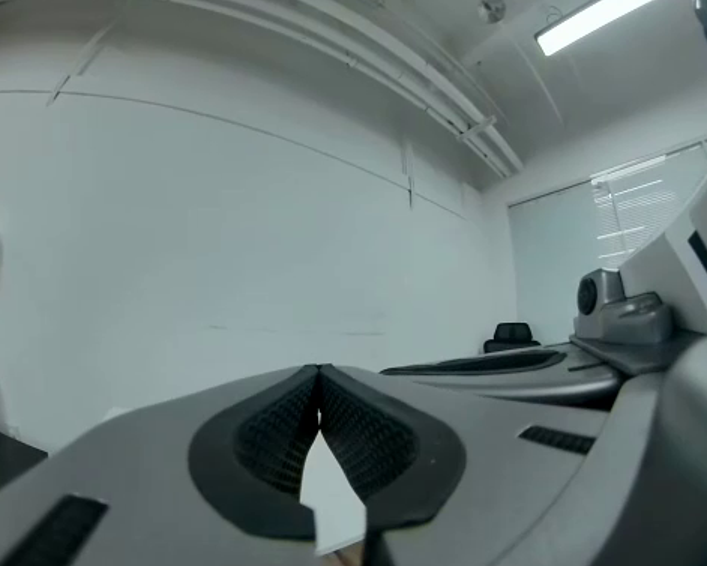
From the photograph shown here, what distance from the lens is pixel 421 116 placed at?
202.9 centimetres

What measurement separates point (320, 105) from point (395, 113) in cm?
86.0

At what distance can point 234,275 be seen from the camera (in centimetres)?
94.3

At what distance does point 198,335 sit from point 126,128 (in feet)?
3.586

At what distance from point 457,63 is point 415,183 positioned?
4.140ft

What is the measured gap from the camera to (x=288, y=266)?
110.0 cm

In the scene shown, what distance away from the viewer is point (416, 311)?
5.363ft

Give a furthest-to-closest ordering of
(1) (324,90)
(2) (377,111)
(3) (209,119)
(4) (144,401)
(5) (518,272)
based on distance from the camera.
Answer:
(5) (518,272) > (2) (377,111) > (1) (324,90) > (3) (209,119) > (4) (144,401)

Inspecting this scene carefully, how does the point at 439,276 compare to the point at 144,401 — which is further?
the point at 439,276

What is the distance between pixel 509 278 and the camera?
2277mm

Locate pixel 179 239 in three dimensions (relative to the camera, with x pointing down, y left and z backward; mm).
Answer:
(-176, 754, -798)

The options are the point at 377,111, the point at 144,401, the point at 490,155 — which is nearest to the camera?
the point at 144,401

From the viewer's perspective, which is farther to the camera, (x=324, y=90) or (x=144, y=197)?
(x=324, y=90)

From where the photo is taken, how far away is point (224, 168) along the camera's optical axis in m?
0.916

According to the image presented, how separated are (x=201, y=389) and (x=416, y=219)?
1746mm

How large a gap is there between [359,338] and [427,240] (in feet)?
3.145

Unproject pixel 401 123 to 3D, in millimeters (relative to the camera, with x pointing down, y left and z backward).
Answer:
(-1439, -490, -1795)

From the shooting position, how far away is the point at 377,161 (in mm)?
1536

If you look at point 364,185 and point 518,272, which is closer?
point 364,185

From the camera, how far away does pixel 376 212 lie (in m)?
1.477

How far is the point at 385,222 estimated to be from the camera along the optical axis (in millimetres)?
1515

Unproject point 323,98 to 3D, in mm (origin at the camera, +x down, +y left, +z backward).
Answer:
(-1326, 174, -1308)

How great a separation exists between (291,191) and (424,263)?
1.110 metres
